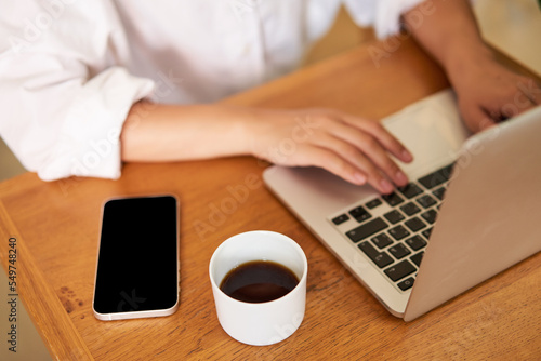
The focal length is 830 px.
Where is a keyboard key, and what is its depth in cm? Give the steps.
Position in the image: (367, 229)
Opposite edges: (350, 237), (385, 223)
Size in the image = sqrt((385 - 350)^2 + (237 - 223)^2) = 38 px
True size: about 3.5 cm
Depth = focal length * true size / size in the image = 830 * 3.5 / 38 = 76.4 cm
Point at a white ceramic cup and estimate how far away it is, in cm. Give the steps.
Position in the image: (265, 312)
Opposite edges: (255, 230), (263, 345)
Size in the image = sqrt((263 - 255)^2 + (345 - 230)^2) = 115 px
True size: about 9.5 cm
Depth = focal length * true size / size in the image = 830 * 9.5 / 115 = 68.6 cm
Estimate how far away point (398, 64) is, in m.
0.980
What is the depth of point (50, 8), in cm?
81.8
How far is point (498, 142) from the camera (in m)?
0.578
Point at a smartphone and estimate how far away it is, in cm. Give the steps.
Position in the image: (137, 258)
Opposite edges: (129, 318), (146, 197)
Size in the image = sqrt((146 - 129)^2 + (318 - 197)^2) = 122 px
True size: about 11.1 cm
Depth = focal length * true size / size in the image = 830 * 11.1 / 122 = 75.5 cm
